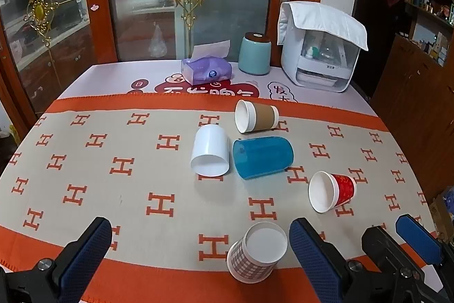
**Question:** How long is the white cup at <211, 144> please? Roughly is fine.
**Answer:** 10cm

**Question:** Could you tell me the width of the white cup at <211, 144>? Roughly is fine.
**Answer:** 6cm

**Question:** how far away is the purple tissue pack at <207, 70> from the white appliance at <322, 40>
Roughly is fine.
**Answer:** 39cm

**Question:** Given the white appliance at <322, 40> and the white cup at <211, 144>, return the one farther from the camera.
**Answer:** the white appliance

